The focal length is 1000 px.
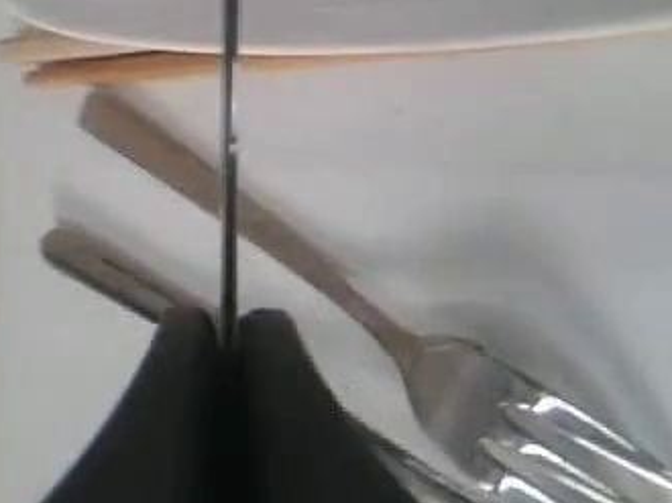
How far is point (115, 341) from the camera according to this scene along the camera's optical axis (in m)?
0.26

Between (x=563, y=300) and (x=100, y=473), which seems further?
(x=563, y=300)

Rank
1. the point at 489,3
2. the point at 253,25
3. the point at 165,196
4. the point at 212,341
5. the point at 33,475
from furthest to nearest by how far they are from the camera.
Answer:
the point at 33,475 → the point at 165,196 → the point at 253,25 → the point at 489,3 → the point at 212,341

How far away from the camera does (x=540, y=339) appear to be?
19.9 centimetres

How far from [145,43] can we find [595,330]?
0.352ft

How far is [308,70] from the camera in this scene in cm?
22.0

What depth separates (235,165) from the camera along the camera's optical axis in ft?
0.76

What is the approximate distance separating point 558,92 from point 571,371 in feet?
0.17

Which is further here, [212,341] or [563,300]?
[563,300]

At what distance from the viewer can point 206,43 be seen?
0.682 ft

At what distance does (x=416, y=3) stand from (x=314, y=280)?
6.5cm

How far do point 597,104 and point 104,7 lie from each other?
109 millimetres

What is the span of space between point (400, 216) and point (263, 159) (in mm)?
36

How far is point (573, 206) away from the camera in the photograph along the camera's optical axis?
19.4 cm

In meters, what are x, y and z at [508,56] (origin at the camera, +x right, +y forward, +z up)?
(0.033, 0.197, 0.038)

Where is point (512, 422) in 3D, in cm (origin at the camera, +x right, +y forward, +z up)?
(3.3, 20.3, -3.2)

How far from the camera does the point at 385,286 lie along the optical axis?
214 millimetres

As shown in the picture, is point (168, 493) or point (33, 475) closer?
point (168, 493)

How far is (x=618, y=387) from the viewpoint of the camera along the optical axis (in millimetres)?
193

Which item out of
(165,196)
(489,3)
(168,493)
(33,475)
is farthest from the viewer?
(33,475)

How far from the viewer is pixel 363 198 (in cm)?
21.5

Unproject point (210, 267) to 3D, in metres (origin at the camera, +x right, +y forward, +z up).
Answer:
(-0.029, 0.237, -0.004)
